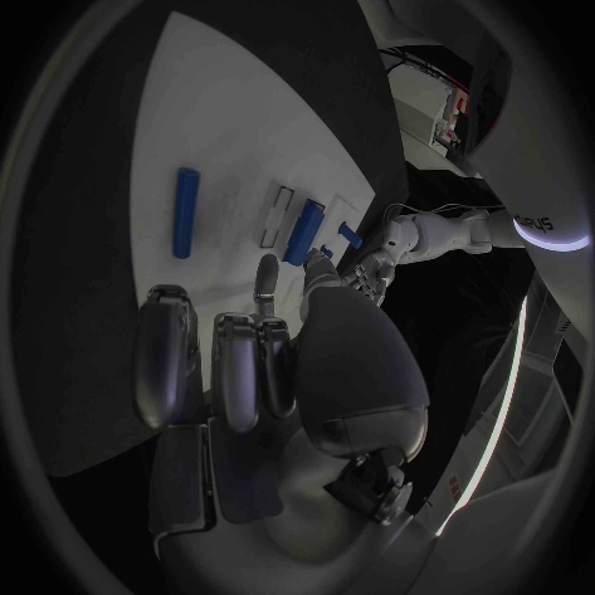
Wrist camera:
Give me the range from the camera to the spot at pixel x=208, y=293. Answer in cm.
16.0cm
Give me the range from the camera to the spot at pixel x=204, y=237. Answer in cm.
12.5cm
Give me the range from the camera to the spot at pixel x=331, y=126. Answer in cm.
14.8cm
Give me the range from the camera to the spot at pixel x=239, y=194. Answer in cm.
12.7cm
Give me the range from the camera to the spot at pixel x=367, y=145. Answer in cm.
21.0cm
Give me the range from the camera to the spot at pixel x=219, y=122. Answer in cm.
8.2cm
